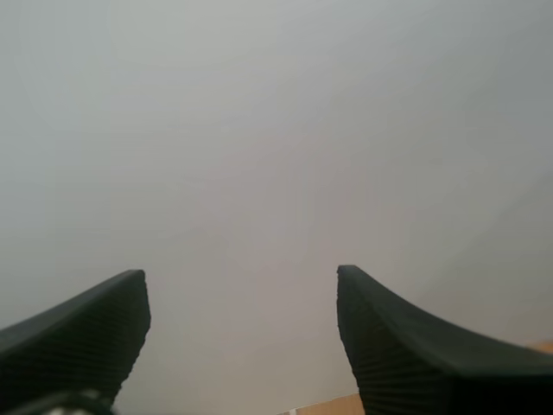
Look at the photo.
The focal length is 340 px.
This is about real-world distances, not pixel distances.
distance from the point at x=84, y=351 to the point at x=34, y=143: 0.327 m
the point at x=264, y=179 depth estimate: 0.362 m
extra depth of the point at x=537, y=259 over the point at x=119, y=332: 0.335 m
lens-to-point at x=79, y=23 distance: 0.284 m
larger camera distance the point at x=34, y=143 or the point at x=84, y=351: The point at x=34, y=143
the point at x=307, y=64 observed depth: 0.310 m
